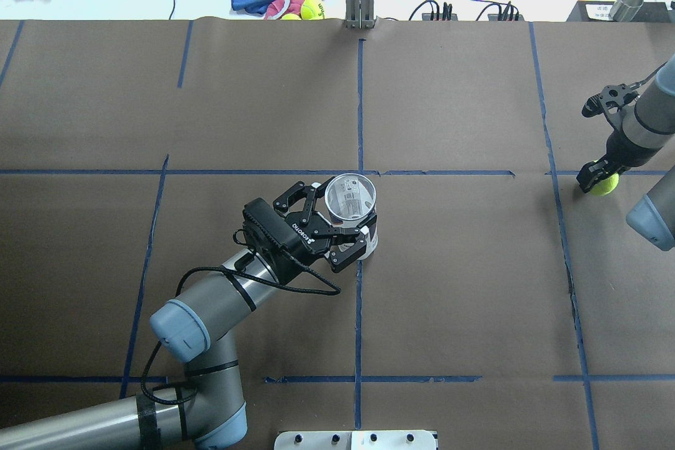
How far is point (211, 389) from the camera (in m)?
0.605
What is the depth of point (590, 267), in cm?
83.0
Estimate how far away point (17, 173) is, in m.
0.888
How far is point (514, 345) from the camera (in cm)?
78.1
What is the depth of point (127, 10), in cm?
118.7
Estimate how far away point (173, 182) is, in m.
0.887
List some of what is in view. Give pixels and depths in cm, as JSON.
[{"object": "pink cloth", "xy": [295, 6], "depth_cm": 115.4}, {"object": "aluminium frame post", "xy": [359, 13], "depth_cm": 99.1}, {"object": "black cable connectors", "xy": [508, 12], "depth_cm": 112.2}, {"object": "blue cloth", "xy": [253, 7], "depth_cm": 117.9}, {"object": "spare tennis balls on desk", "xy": [310, 9], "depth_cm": 111.0}, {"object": "metal cup", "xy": [622, 10], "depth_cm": 107.7}]
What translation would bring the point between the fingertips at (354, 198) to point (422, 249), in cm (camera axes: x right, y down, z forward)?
12.4, 8.7, 16.7
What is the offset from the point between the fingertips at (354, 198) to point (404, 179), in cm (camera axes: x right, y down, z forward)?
9.4, -5.2, 22.2
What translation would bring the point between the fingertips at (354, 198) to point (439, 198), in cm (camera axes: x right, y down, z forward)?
16.3, -1.3, 21.1
